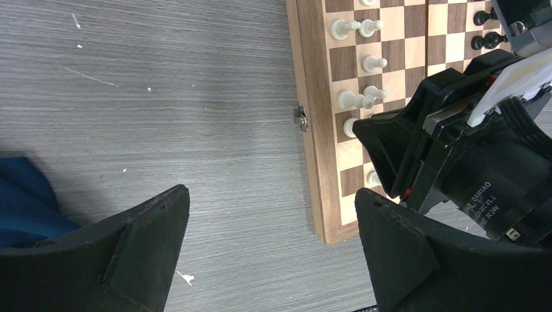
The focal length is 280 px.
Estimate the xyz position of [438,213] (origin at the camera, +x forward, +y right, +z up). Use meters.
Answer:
(0.410, 0.239, -0.082)

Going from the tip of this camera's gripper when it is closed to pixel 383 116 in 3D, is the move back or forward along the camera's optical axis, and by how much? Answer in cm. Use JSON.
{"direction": "forward", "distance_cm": 6.8}

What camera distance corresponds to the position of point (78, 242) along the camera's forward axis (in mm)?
73

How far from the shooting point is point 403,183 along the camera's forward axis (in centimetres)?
19.6

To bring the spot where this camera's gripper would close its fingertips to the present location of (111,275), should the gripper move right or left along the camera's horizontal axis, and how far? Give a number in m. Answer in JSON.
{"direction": "left", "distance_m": 0.044}

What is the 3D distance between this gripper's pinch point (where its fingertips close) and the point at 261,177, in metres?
0.14

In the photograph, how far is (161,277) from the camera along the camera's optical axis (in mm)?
113

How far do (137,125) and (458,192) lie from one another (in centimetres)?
24.1

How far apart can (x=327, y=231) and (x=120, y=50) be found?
261 millimetres

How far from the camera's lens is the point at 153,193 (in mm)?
257

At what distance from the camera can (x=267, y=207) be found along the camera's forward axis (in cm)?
30.4

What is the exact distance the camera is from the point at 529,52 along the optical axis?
0.12m

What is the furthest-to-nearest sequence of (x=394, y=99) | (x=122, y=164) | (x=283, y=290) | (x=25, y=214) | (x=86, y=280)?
(x=283, y=290), (x=394, y=99), (x=122, y=164), (x=25, y=214), (x=86, y=280)

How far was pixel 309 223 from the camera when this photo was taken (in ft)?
1.08

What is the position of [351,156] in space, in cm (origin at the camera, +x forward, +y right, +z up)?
(29.7, 8.0, 0.1)

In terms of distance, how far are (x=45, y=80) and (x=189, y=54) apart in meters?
0.11

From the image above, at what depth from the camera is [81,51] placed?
214 mm

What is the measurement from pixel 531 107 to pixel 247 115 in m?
0.21

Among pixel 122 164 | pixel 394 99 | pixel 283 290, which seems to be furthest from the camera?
pixel 283 290

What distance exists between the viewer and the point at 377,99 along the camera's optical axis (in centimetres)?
29.3

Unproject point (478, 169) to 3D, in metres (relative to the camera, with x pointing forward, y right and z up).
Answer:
(0.148, 0.107, -0.007)

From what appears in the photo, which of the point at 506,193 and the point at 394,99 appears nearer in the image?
the point at 506,193

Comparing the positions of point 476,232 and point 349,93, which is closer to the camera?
point 349,93

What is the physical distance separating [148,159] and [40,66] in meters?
0.10

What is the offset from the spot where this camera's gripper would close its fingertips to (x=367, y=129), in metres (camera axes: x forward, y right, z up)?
(0.084, 0.079, 0.041)

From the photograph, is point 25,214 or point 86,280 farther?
point 25,214

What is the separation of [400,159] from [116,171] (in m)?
0.23
